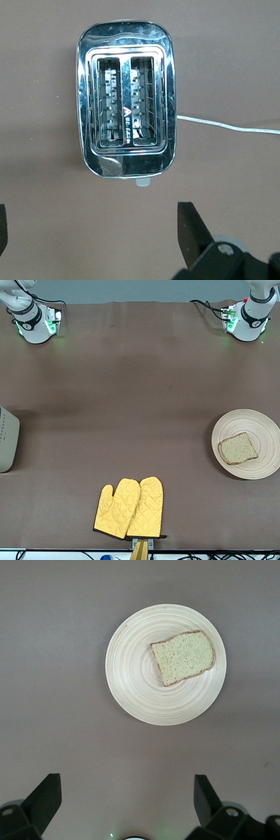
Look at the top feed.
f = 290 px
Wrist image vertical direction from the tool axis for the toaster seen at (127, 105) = up
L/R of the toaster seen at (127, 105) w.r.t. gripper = right
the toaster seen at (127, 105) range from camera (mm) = 458
